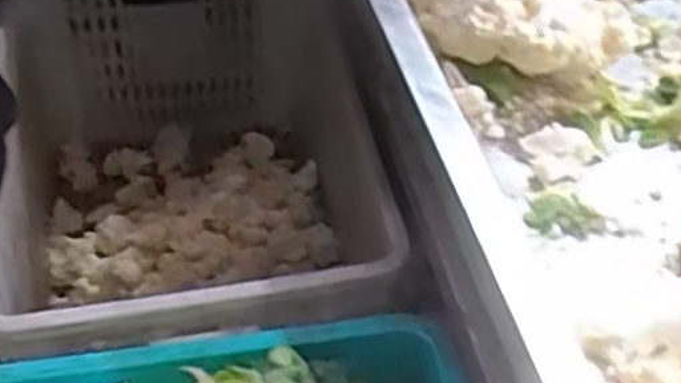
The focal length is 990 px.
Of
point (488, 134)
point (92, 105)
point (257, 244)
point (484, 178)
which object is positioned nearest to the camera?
point (484, 178)

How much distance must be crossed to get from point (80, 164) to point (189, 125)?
14.3 centimetres

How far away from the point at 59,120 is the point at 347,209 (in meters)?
0.382

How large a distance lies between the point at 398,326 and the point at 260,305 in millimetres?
118

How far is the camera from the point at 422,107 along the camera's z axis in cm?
66.9

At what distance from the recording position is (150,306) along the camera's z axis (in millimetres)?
785

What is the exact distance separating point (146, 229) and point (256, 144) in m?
0.215

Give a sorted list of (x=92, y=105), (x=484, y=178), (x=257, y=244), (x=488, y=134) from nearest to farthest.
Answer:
(x=484, y=178)
(x=488, y=134)
(x=257, y=244)
(x=92, y=105)

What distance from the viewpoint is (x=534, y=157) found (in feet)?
2.437

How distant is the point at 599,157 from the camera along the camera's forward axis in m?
0.757

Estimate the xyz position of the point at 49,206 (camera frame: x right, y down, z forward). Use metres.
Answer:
(-0.347, 0.018, 1.204)

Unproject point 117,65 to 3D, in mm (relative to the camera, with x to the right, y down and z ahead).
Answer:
(-271, -154, 1218)

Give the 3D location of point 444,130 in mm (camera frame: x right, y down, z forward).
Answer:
(69, -40, 654)

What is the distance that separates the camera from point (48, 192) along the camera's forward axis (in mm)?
1204

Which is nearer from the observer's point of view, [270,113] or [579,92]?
[579,92]

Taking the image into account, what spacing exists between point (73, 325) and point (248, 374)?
0.150 m

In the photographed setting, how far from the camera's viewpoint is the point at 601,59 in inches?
30.09

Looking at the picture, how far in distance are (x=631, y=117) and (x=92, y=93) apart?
0.686 metres

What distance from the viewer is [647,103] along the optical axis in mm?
810

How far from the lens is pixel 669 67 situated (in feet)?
2.754

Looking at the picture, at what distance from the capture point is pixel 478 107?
0.760 meters

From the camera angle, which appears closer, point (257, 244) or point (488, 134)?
point (488, 134)
